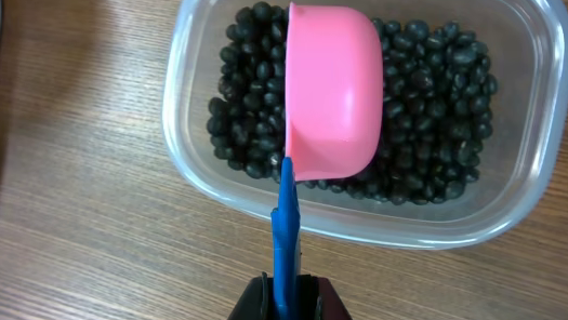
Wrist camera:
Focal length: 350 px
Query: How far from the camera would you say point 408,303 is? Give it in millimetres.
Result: 204
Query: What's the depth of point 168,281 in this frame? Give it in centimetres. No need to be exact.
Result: 23
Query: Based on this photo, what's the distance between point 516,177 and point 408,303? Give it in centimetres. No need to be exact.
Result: 11
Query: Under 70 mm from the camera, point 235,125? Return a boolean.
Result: false
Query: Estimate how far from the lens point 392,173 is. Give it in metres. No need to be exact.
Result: 0.18
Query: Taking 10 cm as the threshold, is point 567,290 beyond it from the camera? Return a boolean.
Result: true
